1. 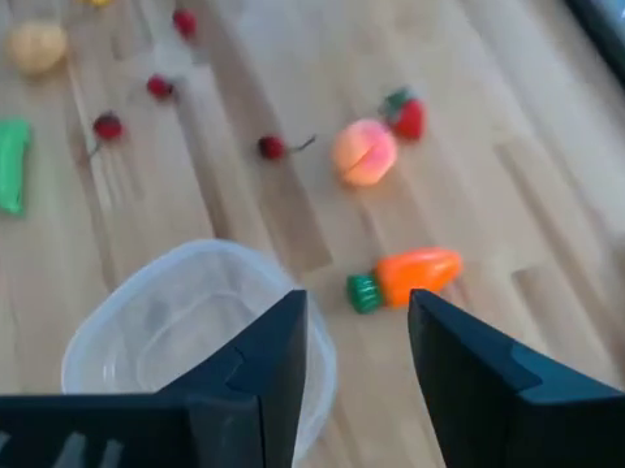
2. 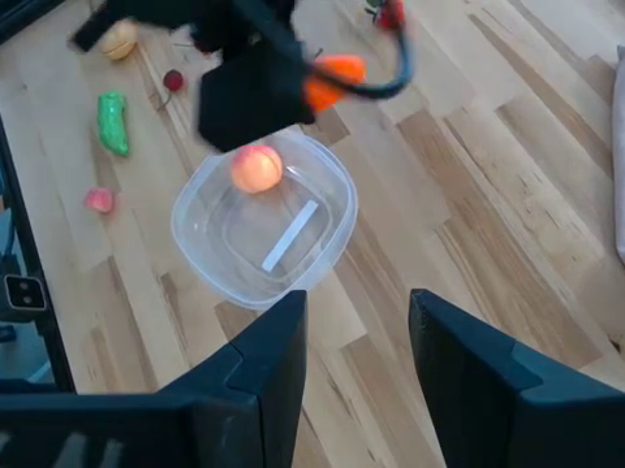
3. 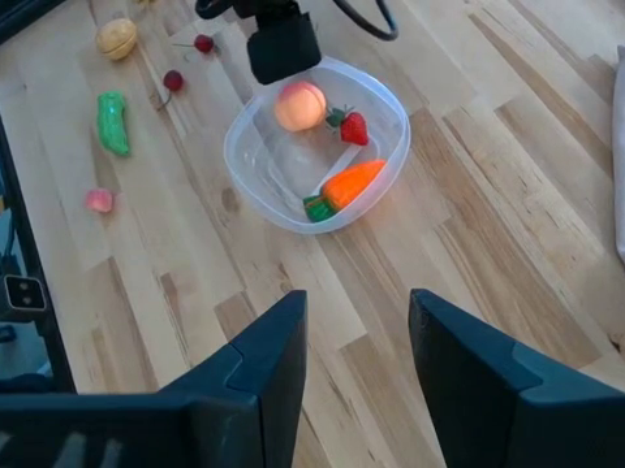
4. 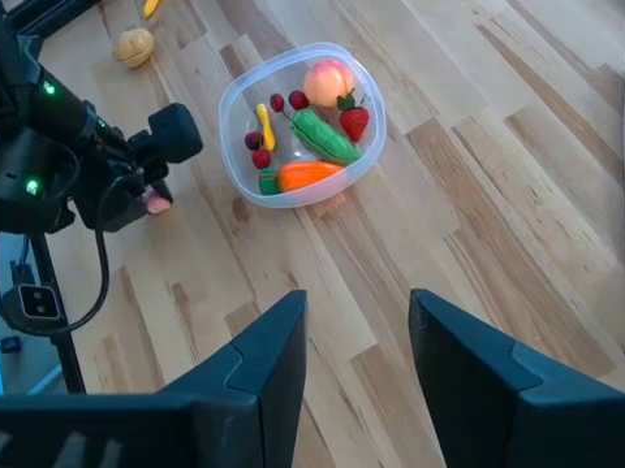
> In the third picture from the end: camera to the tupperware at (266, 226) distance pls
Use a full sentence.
The depth of the tupperware at (266, 226) is 45.9 centimeters.
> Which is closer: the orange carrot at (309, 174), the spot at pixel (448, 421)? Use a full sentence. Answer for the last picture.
Of the orange carrot at (309, 174) and the spot at pixel (448, 421), nearest the camera position is the spot at pixel (448, 421).
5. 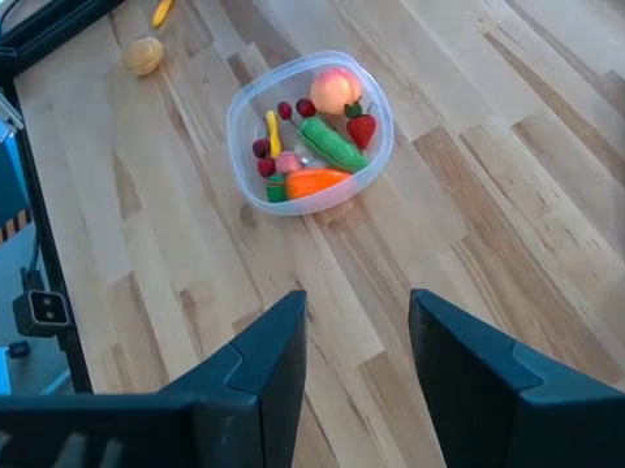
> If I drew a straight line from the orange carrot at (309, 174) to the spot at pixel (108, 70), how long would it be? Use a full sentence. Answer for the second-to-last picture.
From the orange carrot at (309, 174) to the spot at pixel (108, 70) it is 38.1 centimeters.
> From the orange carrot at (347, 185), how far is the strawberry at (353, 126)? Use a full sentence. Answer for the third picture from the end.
The vector from the orange carrot at (347, 185) to the strawberry at (353, 126) has a length of 7.2 centimeters.
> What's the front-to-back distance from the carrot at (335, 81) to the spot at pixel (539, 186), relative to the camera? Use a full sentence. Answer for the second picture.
The distance from the camera to the spot at pixel (539, 186) exceeds that to the carrot at (335, 81) by 15.1 centimeters.
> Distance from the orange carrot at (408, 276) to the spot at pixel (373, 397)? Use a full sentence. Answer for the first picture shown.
Between the spot at pixel (373, 397) and the orange carrot at (408, 276), the distance is 9.9 centimeters.
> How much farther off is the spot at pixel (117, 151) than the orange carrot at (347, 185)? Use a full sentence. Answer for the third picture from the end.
Taking the orange carrot at (347, 185) as the reference, the spot at pixel (117, 151) is farther away by 10.7 centimeters.
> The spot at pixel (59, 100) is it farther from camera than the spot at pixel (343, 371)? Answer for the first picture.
Yes
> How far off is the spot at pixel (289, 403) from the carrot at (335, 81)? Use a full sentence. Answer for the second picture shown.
distance from the carrot at (335, 81) to the spot at pixel (289, 403) is roughly 21.1 centimeters
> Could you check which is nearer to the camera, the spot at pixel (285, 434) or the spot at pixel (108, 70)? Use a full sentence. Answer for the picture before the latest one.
Between the spot at pixel (285, 434) and the spot at pixel (108, 70), the one closer to the camera is the spot at pixel (285, 434).
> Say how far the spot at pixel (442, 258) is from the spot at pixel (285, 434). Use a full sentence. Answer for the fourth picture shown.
The estimated distance from the spot at pixel (285, 434) to the spot at pixel (442, 258) is 35.9 centimeters.
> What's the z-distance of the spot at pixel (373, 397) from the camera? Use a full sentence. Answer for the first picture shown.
From where the picture was taken, the spot at pixel (373, 397) is about 32.9 centimeters away.
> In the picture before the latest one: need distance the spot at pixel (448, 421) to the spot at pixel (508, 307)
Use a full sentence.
The vector from the spot at pixel (448, 421) to the spot at pixel (508, 307) has a length of 34.1 centimeters.
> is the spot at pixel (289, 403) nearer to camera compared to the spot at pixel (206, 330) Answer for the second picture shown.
Yes
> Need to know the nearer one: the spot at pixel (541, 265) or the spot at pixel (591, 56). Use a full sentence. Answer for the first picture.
Between the spot at pixel (541, 265) and the spot at pixel (591, 56), the lens is nearest to the spot at pixel (541, 265).
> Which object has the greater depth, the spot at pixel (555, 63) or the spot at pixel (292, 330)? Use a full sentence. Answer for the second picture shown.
Ranking the spot at pixel (555, 63) and the spot at pixel (292, 330) by depth, the farther comes out as the spot at pixel (555, 63).
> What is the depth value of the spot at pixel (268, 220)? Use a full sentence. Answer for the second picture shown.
The spot at pixel (268, 220) is at a depth of 46.0 centimeters.
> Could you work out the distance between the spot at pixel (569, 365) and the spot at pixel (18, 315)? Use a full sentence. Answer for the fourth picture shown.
The vector from the spot at pixel (569, 365) to the spot at pixel (18, 315) has a length of 55.8 centimeters.
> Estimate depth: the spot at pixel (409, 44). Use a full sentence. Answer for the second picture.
The distance between the lens and the spot at pixel (409, 44) is 47.5 centimeters.
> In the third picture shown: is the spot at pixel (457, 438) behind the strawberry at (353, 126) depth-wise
No
